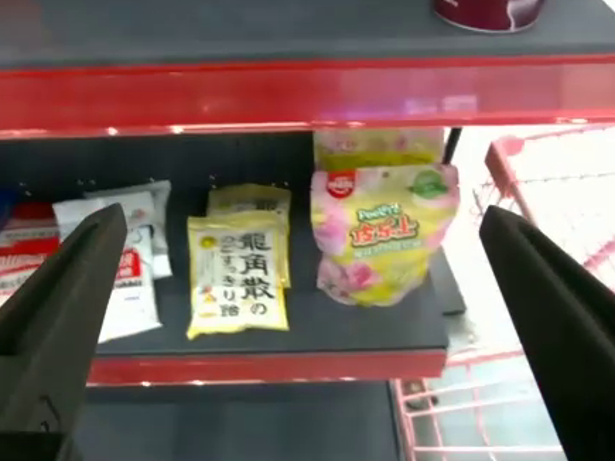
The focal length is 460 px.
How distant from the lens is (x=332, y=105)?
322mm

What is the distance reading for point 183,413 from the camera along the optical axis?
94.4cm

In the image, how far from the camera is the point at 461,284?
1361 mm

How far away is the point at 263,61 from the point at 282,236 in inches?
16.84

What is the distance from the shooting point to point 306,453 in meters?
0.926

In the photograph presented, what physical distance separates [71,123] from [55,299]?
262mm

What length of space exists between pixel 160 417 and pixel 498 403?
2.617 feet

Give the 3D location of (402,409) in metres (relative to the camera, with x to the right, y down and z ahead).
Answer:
(0.207, 0.391, 1.017)

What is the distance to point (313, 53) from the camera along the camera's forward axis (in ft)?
1.010

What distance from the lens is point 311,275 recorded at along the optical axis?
28.30 inches

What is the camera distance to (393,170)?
0.604m

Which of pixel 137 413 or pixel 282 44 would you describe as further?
pixel 137 413

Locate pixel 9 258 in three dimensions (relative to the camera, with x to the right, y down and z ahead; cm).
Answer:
(-43.8, 4.1, 64.0)

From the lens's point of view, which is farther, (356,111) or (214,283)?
(214,283)

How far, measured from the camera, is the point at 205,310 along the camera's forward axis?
2.093ft

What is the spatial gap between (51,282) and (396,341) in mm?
628

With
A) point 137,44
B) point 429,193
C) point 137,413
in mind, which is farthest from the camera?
point 137,413

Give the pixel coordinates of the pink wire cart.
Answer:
(607, 207)
